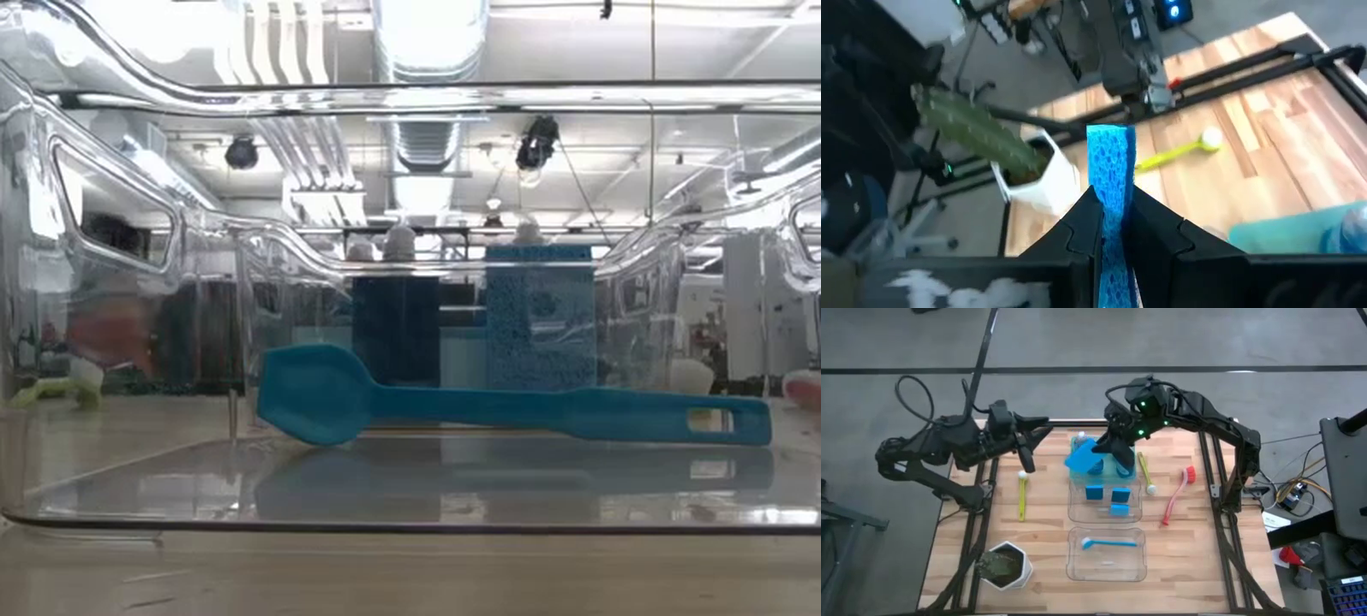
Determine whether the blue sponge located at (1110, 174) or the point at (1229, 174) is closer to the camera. The blue sponge located at (1110, 174).
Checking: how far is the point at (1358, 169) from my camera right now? About 0.432m.
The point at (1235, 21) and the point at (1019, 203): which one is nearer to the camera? The point at (1019, 203).
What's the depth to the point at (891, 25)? About 2.943m.
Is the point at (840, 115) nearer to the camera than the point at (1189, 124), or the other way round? The point at (1189, 124).
